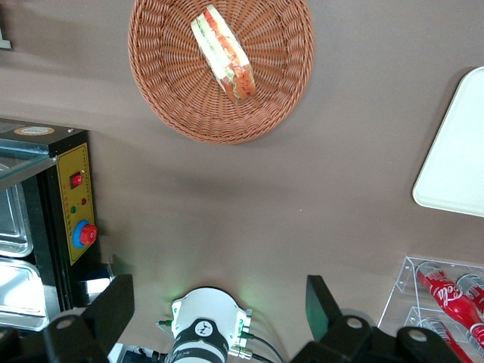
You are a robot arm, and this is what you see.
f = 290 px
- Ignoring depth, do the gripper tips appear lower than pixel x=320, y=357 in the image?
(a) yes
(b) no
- b
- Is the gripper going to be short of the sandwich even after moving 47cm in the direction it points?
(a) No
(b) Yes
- a
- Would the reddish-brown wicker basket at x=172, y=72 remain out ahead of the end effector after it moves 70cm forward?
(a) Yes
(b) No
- b
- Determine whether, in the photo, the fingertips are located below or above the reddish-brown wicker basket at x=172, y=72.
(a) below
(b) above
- a
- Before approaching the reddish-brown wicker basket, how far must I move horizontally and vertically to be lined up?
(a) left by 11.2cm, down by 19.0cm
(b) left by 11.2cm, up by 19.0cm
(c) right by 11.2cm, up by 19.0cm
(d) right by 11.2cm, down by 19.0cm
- b
